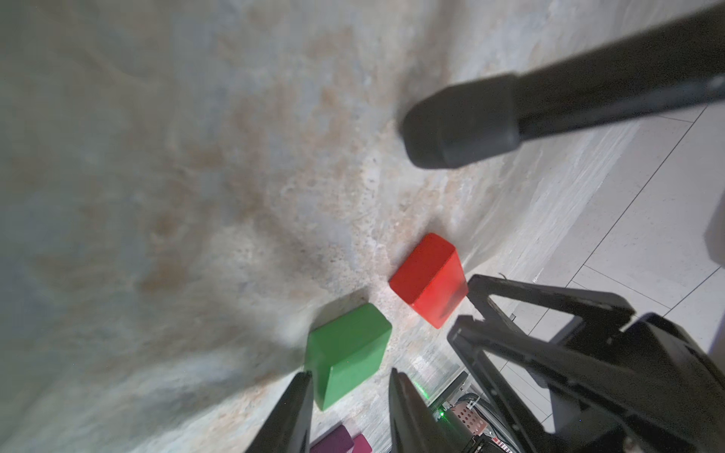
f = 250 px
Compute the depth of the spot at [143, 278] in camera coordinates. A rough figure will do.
2 inches
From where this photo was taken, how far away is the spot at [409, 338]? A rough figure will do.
7 inches
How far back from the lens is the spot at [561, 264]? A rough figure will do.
20 inches
